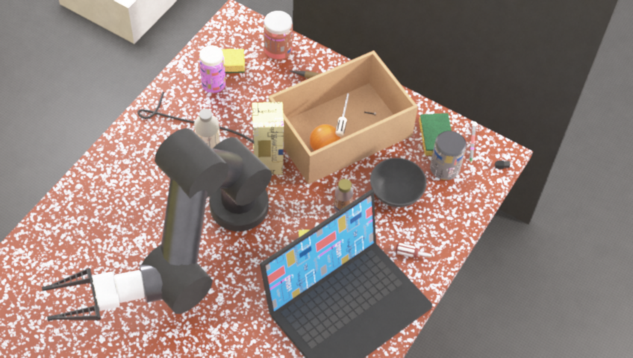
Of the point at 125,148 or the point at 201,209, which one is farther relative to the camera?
the point at 125,148

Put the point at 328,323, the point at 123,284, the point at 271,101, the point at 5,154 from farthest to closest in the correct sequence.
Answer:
1. the point at 5,154
2. the point at 271,101
3. the point at 328,323
4. the point at 123,284

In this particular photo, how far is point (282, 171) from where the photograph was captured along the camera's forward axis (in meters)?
2.51

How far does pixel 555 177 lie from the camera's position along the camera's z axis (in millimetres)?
3542

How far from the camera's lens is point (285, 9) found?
12.870 ft

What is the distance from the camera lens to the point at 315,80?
8.334 feet

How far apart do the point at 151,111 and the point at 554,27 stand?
1071mm

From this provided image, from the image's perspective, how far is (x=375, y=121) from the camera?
261.6cm

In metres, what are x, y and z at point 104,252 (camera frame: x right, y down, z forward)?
(-0.486, 0.169, 2.386)

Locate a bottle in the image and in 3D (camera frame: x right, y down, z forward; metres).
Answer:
[342, 195], at (0.061, 0.037, 2.400)

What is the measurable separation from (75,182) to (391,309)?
0.82 m

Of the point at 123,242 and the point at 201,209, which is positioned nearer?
the point at 201,209

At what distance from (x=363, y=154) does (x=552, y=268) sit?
1.09 m

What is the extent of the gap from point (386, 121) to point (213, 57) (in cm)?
45.7

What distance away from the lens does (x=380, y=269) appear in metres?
2.37

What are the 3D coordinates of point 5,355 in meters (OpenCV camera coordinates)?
(-0.670, 0.380, 2.238)

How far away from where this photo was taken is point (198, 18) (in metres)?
3.88

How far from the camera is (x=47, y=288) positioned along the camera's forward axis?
7.037 feet
